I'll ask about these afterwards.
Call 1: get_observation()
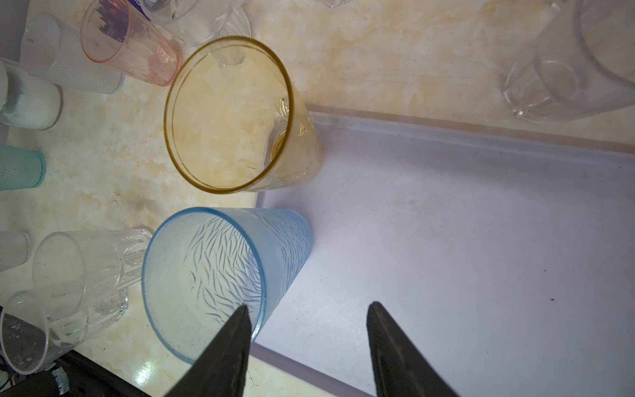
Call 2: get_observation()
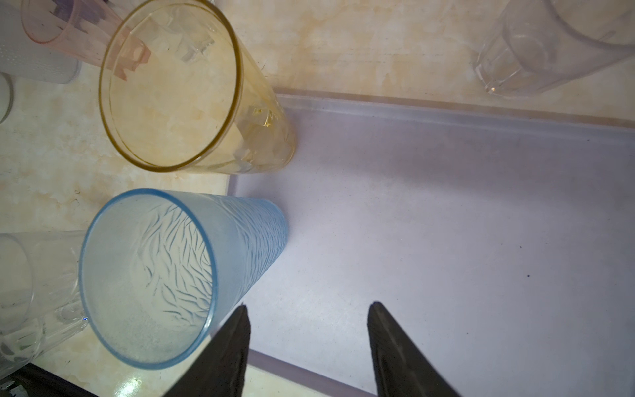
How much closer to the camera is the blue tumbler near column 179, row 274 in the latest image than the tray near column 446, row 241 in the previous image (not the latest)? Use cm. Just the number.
4.7
